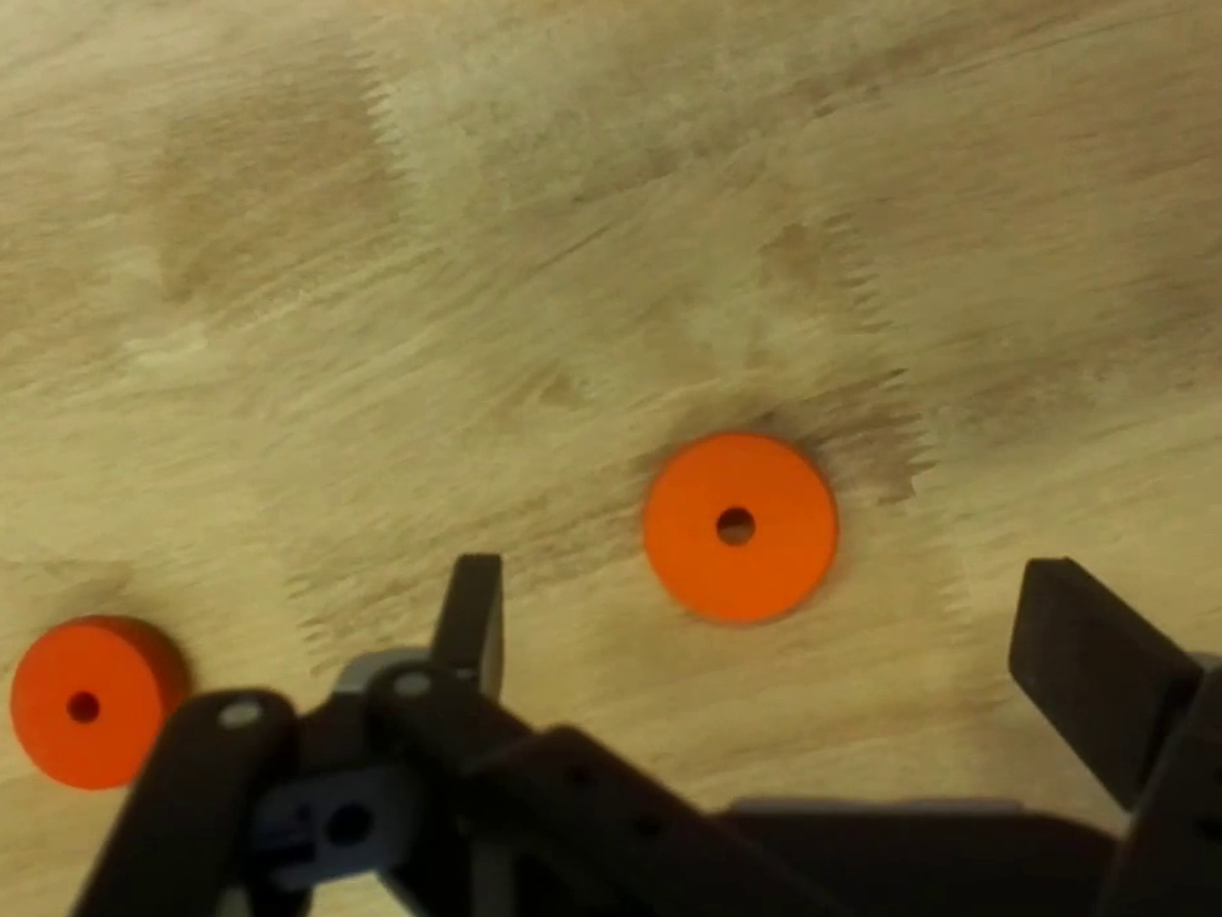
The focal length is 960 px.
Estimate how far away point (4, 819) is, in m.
0.22
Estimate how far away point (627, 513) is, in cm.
19.7
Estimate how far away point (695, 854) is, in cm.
8.0
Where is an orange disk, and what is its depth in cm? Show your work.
Location: (739, 510)
Edges: (644, 527), (837, 527)
Size in pixels = 837 − 644 = 193 px
True size ≈ 3.6 cm
Distance from the camera = focal length × true size / size in pixels = 960 × 3.6 / 193 = 17.9 cm
